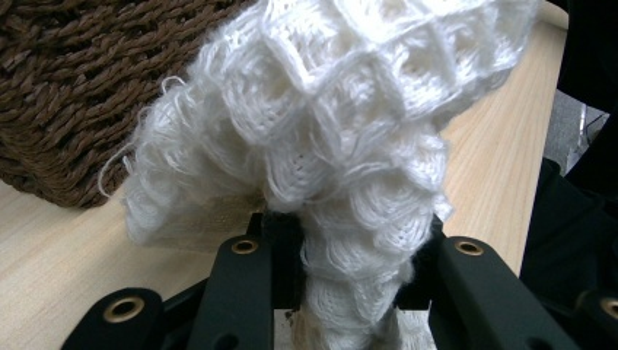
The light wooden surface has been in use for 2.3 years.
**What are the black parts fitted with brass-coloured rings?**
The jaws of the gripper

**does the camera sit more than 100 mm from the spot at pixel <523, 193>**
Yes.

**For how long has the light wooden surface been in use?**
2.3 years

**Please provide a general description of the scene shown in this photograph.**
A textured white knitted item is held between the black jaws of a gripper above a pale wooden surface. A dark brown woven object, resembling a basket, stands at the upper left. Dark shapes and a small area of grey floor are visible beyond the surface on the right.

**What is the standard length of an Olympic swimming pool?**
An Olympic swimming pool is 50 metres long.

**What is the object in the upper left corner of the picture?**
A brown woven object, resembling a basket

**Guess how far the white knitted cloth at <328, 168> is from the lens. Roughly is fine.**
60 mm.

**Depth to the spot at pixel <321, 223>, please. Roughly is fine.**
69 mm.

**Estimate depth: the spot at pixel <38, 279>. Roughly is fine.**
123 mm.

